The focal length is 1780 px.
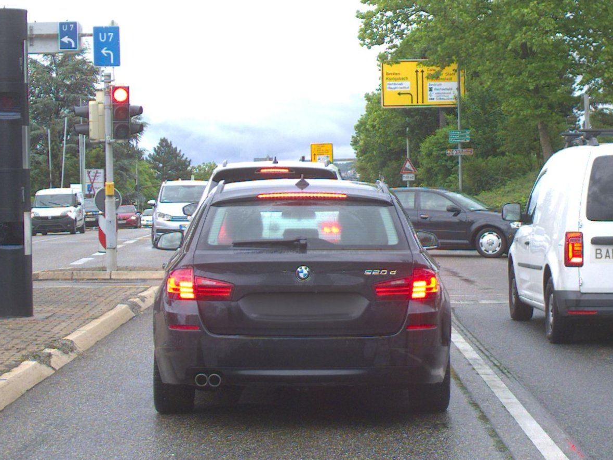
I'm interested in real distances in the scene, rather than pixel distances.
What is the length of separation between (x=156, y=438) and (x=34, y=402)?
1.82 metres

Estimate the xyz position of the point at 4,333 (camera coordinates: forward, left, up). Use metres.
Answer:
(16.29, 2.75, -0.94)

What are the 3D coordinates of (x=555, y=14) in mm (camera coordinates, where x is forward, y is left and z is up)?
(57506, -8069, 6944)

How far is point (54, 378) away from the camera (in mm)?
13148

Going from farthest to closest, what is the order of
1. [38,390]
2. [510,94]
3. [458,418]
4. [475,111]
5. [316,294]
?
[510,94], [475,111], [38,390], [458,418], [316,294]

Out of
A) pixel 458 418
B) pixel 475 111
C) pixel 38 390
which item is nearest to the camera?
pixel 458 418

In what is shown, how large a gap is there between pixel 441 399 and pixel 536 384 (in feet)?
7.72

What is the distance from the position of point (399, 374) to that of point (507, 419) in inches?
48.9

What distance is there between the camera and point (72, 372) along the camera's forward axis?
45.1 feet

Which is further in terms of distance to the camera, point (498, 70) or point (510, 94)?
point (510, 94)

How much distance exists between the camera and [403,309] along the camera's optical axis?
10200 mm

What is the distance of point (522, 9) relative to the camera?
6418 cm

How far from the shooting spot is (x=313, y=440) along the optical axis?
10.4m

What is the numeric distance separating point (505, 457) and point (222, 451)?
158 centimetres

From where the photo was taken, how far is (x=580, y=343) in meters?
15.4

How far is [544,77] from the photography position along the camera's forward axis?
59.4m

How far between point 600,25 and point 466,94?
17.3m

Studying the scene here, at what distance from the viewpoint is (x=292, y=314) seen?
10.2 meters

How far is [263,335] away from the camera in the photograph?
10292mm

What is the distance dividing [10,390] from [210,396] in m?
1.71

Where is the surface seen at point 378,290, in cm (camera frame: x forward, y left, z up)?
(1026, -41, -34)

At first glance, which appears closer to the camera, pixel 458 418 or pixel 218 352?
pixel 218 352

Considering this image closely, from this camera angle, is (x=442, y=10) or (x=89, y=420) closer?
(x=89, y=420)
